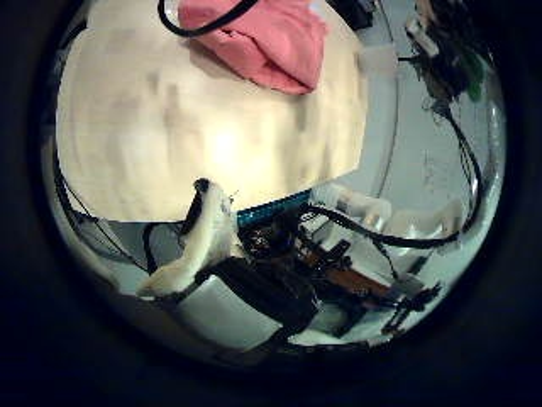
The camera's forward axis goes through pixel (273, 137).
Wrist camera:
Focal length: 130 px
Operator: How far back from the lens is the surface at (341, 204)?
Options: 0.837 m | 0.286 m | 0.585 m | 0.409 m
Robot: 0.409 m
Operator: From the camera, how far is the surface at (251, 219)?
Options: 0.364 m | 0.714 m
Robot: 0.364 m
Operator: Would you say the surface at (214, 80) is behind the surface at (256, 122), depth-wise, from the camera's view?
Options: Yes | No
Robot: No
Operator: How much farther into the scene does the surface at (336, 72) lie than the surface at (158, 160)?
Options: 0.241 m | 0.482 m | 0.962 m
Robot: 0.241 m
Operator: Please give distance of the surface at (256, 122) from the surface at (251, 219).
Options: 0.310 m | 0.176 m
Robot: 0.310 m
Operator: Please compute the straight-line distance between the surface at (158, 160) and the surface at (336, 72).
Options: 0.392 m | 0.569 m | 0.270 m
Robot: 0.569 m
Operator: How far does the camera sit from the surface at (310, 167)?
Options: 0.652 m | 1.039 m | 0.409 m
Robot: 0.409 m
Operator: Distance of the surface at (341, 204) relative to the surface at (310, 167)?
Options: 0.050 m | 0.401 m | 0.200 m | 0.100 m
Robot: 0.200 m
